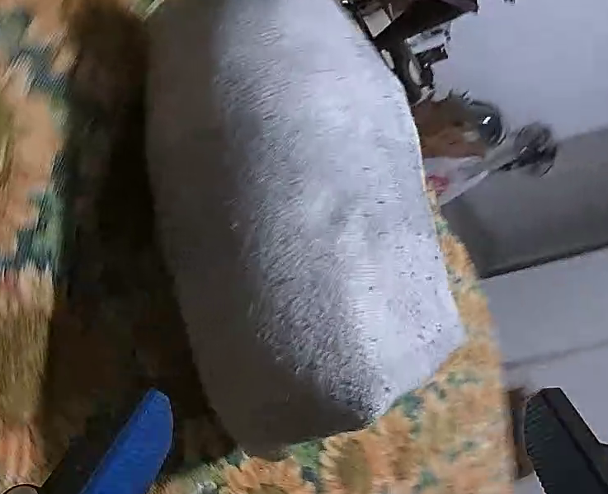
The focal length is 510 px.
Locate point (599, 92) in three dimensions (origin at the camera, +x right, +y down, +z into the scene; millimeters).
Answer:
(2045, -1100, 3013)

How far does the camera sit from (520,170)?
3.669 metres

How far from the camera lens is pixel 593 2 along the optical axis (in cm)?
244.6

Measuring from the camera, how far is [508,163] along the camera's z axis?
3.520 m

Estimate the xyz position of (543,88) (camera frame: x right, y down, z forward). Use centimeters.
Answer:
(159.9, -108.6, 305.3)

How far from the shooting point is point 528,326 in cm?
388.7

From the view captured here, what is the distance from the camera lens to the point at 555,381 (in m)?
3.593

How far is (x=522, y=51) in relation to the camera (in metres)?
2.828

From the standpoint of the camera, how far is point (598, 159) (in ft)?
11.496

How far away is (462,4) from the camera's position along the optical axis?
6.359ft

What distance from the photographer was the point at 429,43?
268.5cm

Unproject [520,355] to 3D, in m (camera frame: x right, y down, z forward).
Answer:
(1.751, 0.885, 3.819)

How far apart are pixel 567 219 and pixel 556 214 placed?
174mm
